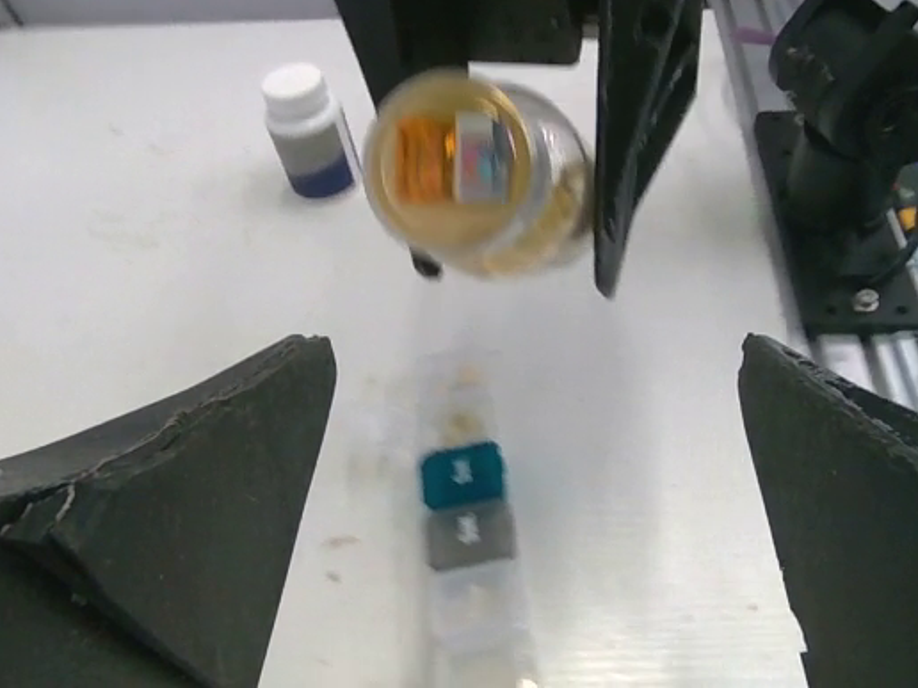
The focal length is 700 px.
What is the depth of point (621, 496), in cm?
34.0
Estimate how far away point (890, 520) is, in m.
0.084
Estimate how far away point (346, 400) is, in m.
0.384
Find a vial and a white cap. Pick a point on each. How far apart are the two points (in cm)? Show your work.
Vial: pixel (306, 123), depth ~ 44.2 cm
White cap: pixel (294, 91), depth ~ 43.2 cm
Difference across the image ~ 1.9 cm
Depth difference = 44.2 - 43.2 = 1.0 cm
Total distance = sqrt(difference across the image**2 + depth difference**2) = sqrt(1.9**2 + 1.0**2) = 2.1 cm
